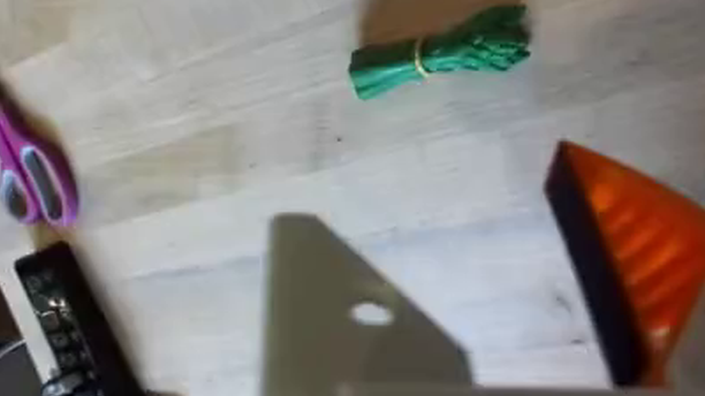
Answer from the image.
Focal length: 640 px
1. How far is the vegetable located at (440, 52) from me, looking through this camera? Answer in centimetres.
The depth is 34 cm.
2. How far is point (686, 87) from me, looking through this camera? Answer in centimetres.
The depth is 33 cm.
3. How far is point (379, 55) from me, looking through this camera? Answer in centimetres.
The depth is 36 cm.
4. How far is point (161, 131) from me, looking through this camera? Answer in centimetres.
The depth is 45 cm.
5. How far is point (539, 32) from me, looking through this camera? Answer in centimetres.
The depth is 35 cm.
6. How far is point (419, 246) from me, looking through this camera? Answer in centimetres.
The depth is 40 cm.
